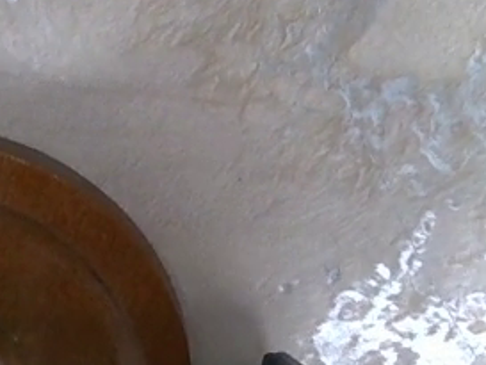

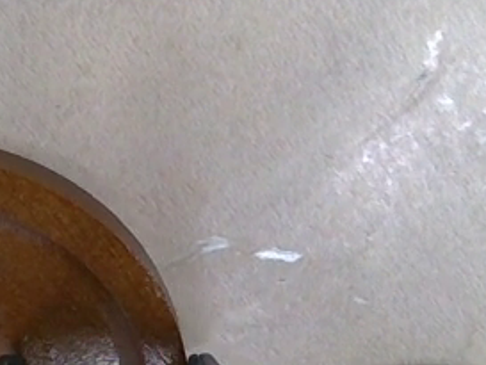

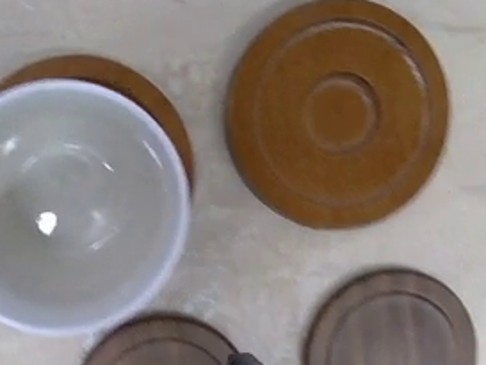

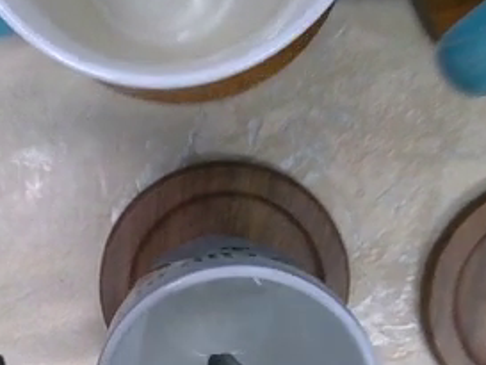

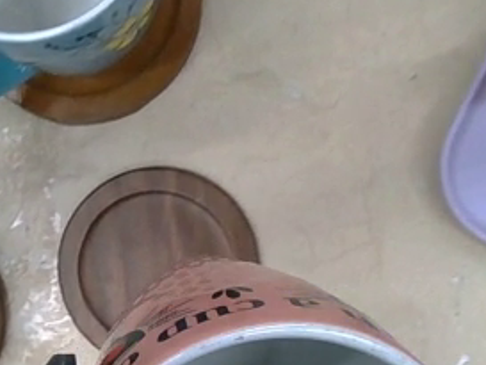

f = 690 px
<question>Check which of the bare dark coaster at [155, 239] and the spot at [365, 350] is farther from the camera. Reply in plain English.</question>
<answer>The more distant is the bare dark coaster at [155, 239].</answer>
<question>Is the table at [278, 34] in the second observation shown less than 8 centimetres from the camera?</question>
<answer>no</answer>
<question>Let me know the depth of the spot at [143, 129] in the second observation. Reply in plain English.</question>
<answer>Roughly 13.8 centimetres.</answer>
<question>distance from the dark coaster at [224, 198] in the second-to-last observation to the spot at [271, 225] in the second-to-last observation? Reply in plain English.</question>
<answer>Estimated: 1.9 centimetres.</answer>
